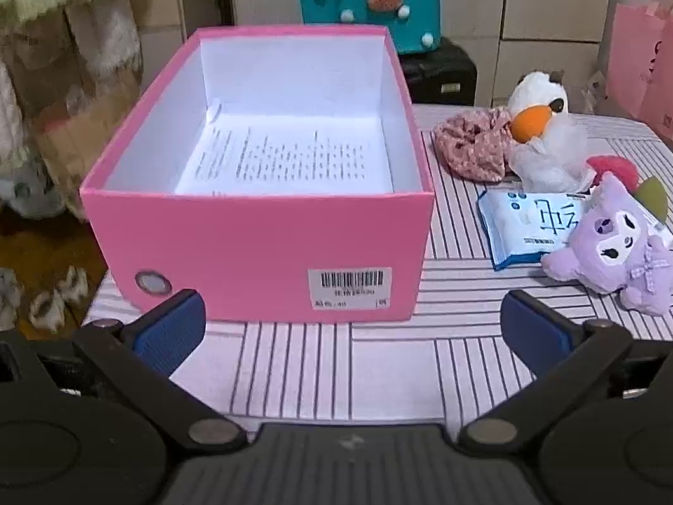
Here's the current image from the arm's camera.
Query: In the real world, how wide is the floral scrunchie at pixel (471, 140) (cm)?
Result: 7.6 cm, roughly.
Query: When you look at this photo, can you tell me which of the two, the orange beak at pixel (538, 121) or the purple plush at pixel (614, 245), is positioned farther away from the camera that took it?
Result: The orange beak is further away.
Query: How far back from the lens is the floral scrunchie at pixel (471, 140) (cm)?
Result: Close to 45.4 cm.
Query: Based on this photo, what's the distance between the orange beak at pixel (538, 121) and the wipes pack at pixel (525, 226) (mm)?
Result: The distance is about 130 mm.
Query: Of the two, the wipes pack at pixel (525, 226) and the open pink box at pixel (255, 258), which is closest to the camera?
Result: The open pink box is in front.
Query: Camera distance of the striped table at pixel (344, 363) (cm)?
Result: Roughly 28.6 cm from the viewpoint.
